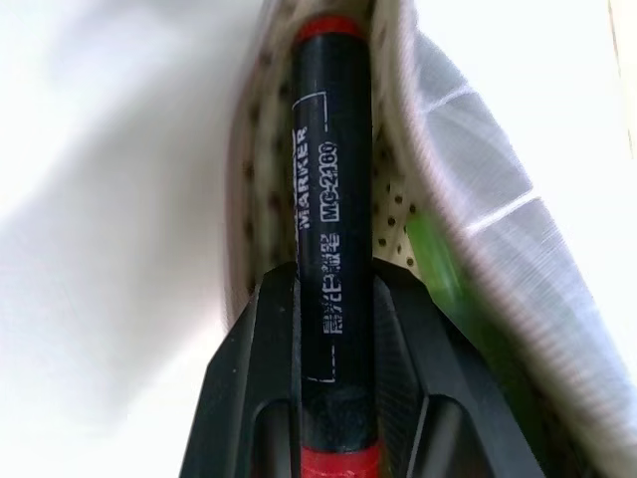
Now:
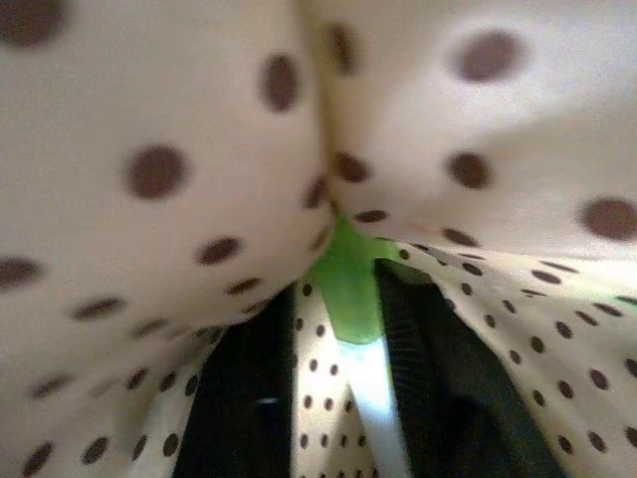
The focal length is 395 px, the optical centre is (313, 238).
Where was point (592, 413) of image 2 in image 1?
out of view
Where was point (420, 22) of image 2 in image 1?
out of view
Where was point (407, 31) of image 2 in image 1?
out of view
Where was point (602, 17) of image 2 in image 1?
out of view
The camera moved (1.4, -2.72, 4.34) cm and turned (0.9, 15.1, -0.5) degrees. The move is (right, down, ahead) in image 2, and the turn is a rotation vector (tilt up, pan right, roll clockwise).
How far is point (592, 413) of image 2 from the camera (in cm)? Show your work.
Match in image 1: out of view, so can't triangulate
Depth by eye ≈ 7.9 cm
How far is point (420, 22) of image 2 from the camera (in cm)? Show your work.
Match in image 1: out of view, so can't triangulate
Depth by eye ≈ 3.8 cm
